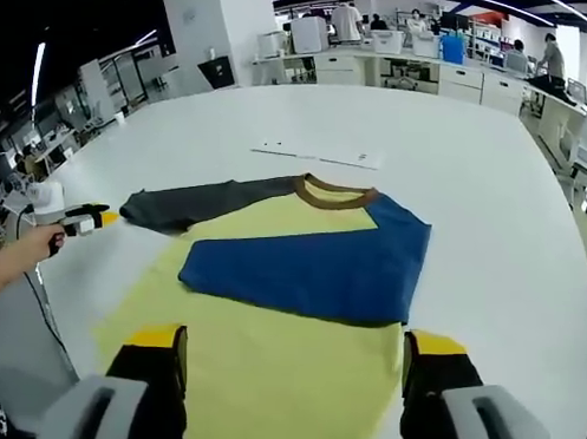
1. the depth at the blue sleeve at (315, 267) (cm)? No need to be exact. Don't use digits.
Thirty centimetres
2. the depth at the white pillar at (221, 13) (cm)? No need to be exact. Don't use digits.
One hundred ninety-four centimetres
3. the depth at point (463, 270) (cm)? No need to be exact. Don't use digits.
Twenty-six centimetres
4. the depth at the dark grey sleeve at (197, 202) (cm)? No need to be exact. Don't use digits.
Forty-four centimetres
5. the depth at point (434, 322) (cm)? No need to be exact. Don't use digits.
Twenty-two centimetres
